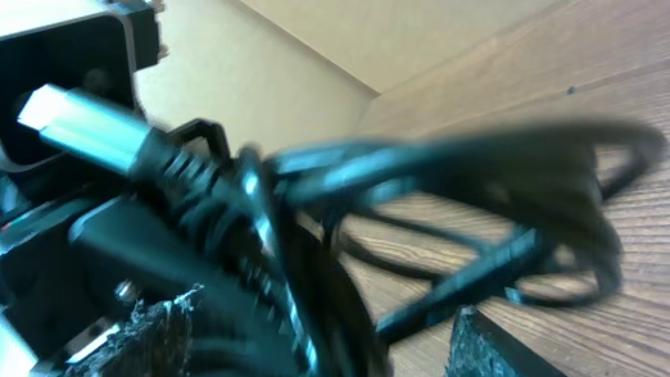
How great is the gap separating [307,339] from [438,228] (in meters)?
0.481

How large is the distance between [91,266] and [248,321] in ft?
0.185

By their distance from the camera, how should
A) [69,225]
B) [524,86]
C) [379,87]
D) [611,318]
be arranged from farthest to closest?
[379,87] > [524,86] > [611,318] > [69,225]

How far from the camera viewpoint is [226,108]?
3.385ft

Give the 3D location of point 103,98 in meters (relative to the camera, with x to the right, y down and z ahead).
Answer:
(-0.070, -0.027, 0.123)

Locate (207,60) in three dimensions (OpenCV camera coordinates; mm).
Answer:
(-321, -321, 1025)

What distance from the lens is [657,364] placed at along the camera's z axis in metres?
0.285

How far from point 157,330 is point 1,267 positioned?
0.074 meters

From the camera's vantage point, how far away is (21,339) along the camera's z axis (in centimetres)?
13.1

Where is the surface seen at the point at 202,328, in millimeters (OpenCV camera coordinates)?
(-43, 45, 136)

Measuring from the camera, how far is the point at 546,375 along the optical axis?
0.211 feet

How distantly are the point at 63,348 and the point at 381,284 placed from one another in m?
0.531

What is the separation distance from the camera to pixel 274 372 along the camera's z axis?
12.8 centimetres

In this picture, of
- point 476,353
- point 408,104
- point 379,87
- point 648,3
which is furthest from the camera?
point 379,87

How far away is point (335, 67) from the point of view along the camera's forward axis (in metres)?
1.122

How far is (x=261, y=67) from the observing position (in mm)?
1066

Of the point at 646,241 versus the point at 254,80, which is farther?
the point at 254,80

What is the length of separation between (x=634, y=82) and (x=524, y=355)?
1.437 ft

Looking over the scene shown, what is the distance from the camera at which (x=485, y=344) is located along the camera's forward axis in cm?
7.7

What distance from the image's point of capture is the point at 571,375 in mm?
330

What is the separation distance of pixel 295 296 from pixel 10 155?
8.7 cm

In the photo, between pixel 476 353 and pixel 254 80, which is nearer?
pixel 476 353

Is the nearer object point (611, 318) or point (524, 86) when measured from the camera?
point (611, 318)
